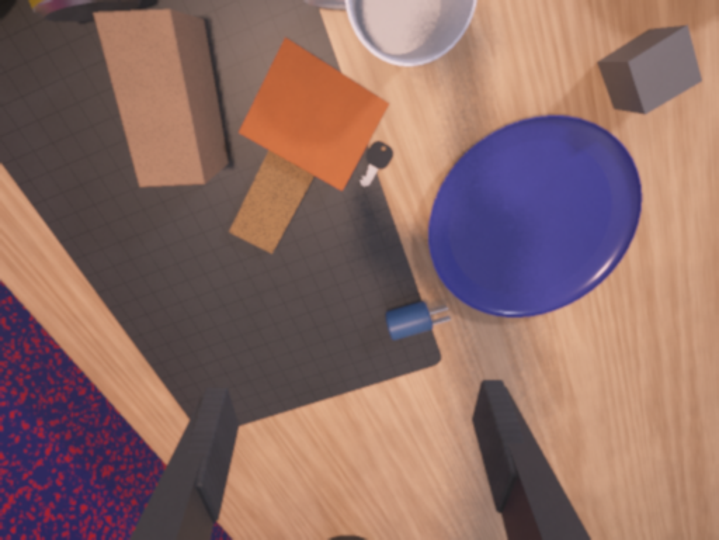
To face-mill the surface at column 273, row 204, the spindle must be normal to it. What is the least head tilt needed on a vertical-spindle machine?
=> 0 degrees
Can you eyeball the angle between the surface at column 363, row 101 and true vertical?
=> 77 degrees
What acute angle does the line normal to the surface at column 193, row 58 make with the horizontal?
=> 0 degrees
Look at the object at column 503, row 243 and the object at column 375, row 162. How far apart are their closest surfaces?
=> 47 mm
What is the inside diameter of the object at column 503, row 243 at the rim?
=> 187 mm
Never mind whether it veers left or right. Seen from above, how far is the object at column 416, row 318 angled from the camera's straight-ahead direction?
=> 75 degrees
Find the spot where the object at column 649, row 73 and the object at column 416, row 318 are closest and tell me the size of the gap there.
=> 215 mm
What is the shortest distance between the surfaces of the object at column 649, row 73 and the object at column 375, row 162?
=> 172 mm
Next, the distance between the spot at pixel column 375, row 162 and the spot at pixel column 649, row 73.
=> 206 mm
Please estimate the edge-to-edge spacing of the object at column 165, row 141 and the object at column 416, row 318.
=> 198 mm
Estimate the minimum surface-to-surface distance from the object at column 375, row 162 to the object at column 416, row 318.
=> 125 mm
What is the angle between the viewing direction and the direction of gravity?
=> 26 degrees
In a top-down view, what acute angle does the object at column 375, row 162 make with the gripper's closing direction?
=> 60 degrees
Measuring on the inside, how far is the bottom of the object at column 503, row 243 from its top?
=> 10 mm
